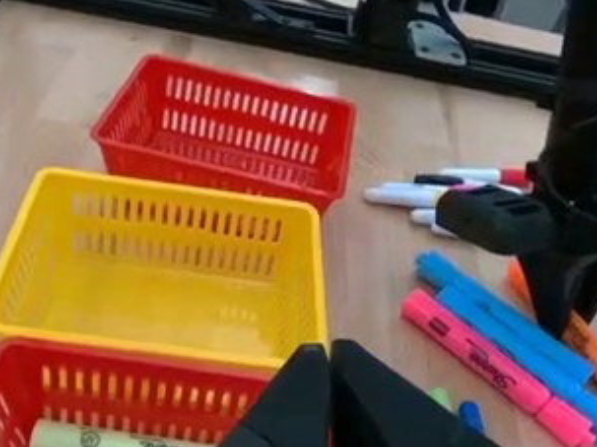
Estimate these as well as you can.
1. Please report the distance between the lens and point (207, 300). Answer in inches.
That's 14.2 inches.
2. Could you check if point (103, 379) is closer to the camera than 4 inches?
no
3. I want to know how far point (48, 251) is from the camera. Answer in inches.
Estimated at 13.4 inches.
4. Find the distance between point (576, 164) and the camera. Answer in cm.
The depth is 33.7 centimeters.
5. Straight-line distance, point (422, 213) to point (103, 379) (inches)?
10.5 inches
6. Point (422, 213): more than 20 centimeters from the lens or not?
yes
